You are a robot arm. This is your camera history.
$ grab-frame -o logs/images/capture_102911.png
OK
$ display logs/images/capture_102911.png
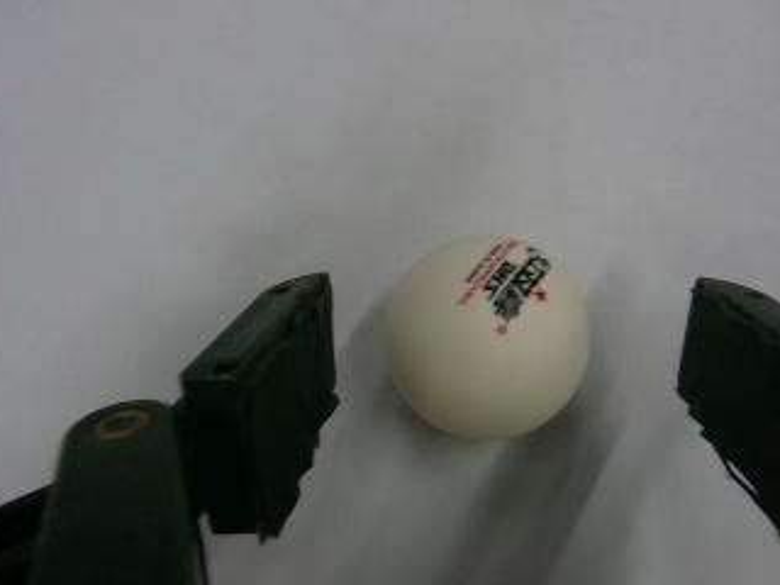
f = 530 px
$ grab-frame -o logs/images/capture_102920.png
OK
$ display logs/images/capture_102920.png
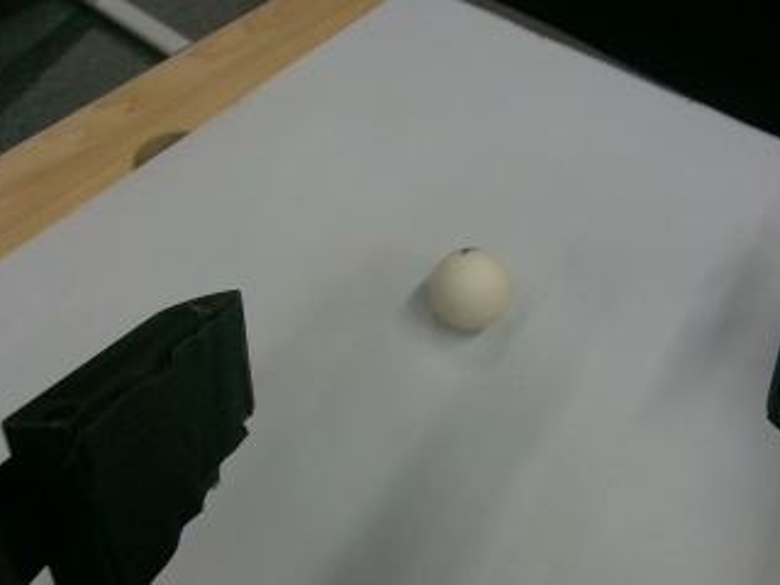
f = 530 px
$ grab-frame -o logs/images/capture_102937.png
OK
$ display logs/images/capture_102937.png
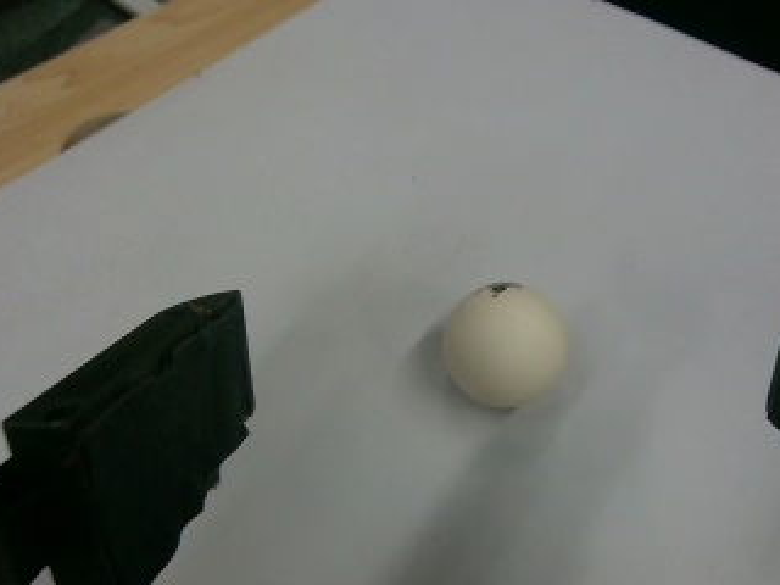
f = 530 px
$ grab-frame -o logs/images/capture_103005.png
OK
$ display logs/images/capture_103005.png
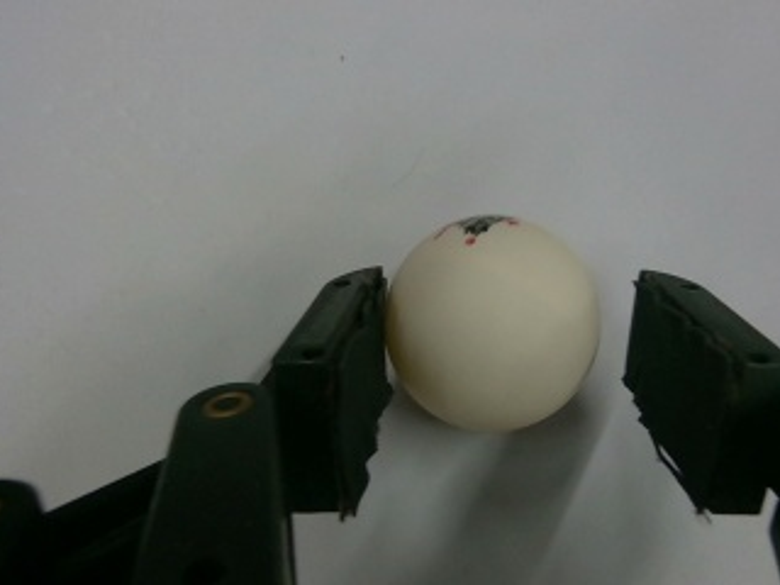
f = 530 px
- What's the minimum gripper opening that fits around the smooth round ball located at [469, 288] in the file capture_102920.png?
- Approx. 4.2cm.
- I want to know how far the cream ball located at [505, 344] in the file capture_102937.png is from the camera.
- Approx. 15.5cm.
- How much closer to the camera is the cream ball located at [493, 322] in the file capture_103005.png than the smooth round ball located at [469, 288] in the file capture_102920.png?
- 16.3cm.
